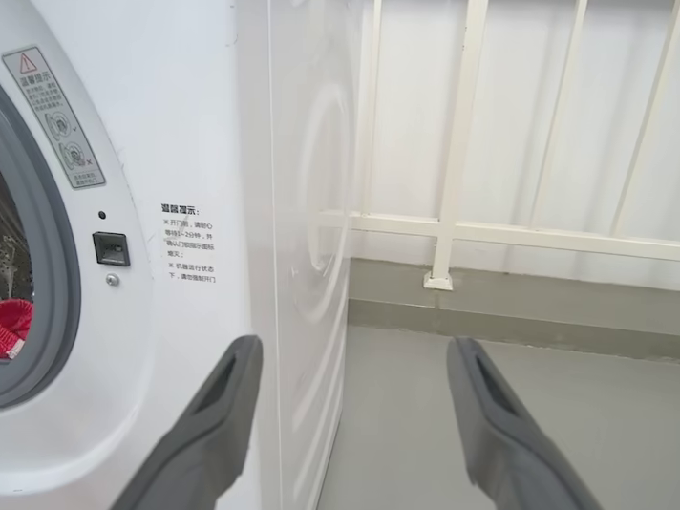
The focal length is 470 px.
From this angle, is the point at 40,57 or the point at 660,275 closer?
the point at 40,57

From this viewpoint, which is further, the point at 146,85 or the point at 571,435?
the point at 571,435

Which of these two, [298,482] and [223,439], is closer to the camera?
[223,439]

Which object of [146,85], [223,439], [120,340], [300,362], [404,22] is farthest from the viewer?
[404,22]

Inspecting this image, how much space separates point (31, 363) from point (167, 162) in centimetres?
21.3

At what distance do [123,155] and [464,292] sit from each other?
3.217ft

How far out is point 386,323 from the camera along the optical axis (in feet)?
3.548

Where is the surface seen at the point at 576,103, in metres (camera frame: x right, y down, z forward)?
(0.520, -0.334, 1.039)

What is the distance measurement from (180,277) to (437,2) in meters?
0.928

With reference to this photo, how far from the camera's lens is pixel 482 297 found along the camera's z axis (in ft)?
3.658

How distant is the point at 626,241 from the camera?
105.4 centimetres

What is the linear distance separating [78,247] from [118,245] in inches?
1.17

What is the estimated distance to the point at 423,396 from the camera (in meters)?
0.867

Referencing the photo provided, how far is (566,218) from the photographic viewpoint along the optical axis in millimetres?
1134

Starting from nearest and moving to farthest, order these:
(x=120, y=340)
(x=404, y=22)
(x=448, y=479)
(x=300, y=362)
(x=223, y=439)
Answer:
(x=223, y=439) < (x=120, y=340) < (x=300, y=362) < (x=448, y=479) < (x=404, y=22)

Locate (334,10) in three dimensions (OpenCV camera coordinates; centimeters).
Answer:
(-0.5, -21.2, 40.9)

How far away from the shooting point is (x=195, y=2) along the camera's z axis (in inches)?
8.49

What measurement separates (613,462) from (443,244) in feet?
1.783

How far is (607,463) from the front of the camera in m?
0.740

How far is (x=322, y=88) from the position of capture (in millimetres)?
397

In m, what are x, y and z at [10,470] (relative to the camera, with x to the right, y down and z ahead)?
(-0.293, 0.191, 0.396)

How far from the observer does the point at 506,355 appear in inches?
39.82

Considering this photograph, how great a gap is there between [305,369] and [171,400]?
6.18 inches
